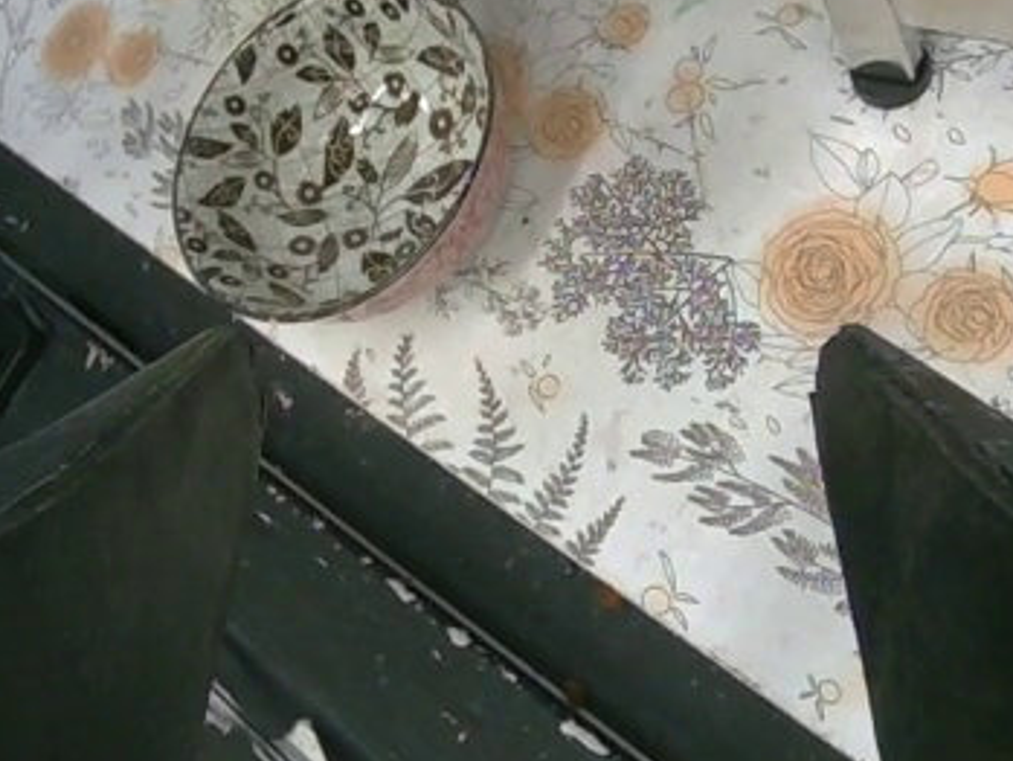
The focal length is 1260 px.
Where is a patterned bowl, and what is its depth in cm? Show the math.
Location: (335, 193)
Edge pixels: (175, 181), (495, 120)
Apparent span = √((495 - 175)² + (181 - 120)²) = 326 px
True span ≈ 10.7 cm
Distance from the camera = focal length · true span / apparent span = 1260 · 10.7 / 326 = 41.4 cm
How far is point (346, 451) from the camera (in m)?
0.418
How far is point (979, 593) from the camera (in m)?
0.093
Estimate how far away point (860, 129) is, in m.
0.374
